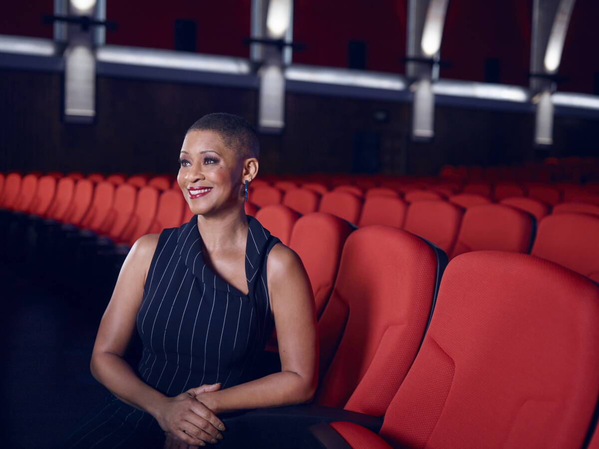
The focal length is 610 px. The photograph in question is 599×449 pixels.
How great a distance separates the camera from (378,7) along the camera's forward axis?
18.1 m

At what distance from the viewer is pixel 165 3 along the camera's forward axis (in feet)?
50.5

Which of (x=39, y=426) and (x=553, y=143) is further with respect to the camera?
(x=553, y=143)

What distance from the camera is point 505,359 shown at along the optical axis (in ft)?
4.04

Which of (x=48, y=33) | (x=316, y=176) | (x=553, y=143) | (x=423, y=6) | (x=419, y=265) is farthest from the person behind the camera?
(x=553, y=143)

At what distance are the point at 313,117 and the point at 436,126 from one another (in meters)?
4.26

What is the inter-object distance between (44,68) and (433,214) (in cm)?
1294

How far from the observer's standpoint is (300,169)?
17.6 metres

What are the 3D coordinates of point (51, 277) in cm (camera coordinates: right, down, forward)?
(-243, 52, 598)

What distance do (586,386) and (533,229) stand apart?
1677mm

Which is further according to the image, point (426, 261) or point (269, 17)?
point (269, 17)

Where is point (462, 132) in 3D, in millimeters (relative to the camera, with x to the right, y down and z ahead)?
(5247, -2956, 19594)

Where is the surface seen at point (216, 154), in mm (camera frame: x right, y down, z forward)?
(-233, -196, 1722)

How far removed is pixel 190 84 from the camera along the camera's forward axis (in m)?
15.7

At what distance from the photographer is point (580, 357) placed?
3.48 ft

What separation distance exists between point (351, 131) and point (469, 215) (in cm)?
1543

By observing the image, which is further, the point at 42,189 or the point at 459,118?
the point at 459,118

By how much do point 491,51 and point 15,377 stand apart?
19466mm

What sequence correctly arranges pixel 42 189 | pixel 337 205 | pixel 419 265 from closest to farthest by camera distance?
1. pixel 419 265
2. pixel 337 205
3. pixel 42 189

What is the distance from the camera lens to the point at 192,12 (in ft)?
51.5

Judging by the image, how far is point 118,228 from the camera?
5746 mm

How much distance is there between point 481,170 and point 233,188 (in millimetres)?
13980

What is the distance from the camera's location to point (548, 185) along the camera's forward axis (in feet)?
22.7
